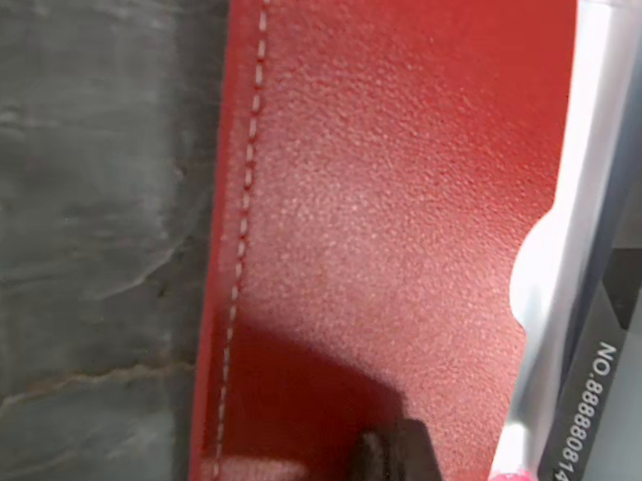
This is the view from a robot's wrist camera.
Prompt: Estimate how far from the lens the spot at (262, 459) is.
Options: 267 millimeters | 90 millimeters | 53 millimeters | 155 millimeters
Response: 90 millimeters

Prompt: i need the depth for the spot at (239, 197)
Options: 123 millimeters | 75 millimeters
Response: 75 millimeters

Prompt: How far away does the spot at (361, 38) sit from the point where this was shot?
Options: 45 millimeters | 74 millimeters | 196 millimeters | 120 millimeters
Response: 74 millimeters

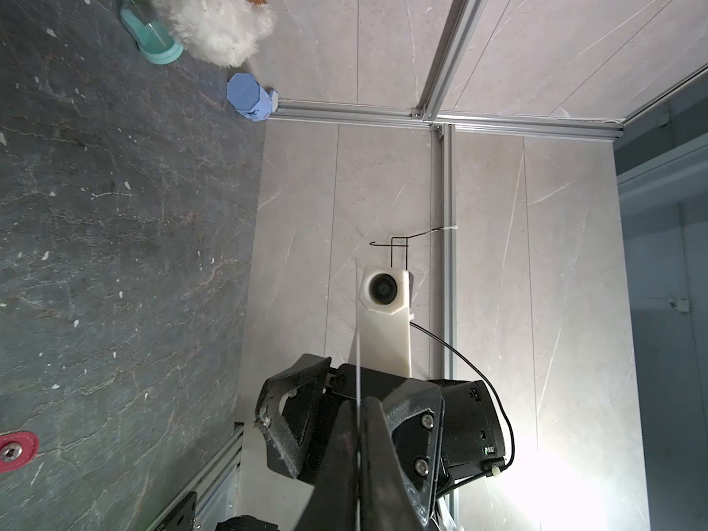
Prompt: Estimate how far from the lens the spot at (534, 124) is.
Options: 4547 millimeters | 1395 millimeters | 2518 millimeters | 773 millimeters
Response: 773 millimeters

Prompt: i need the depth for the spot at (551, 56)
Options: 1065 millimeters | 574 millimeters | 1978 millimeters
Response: 574 millimeters

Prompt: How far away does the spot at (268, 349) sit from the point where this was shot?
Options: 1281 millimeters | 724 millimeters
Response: 724 millimeters

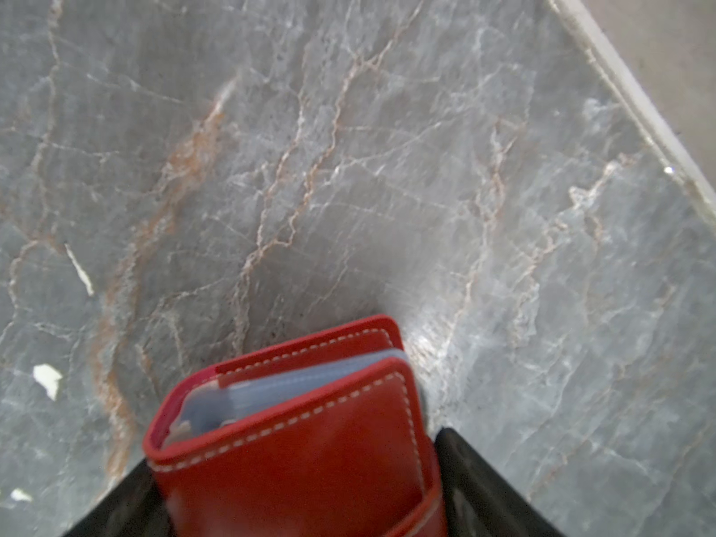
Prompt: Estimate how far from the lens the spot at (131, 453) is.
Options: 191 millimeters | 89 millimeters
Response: 89 millimeters

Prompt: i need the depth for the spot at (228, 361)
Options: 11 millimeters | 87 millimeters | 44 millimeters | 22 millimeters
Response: 87 millimeters

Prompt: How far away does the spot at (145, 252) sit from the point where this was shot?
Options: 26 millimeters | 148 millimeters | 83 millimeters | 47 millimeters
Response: 83 millimeters

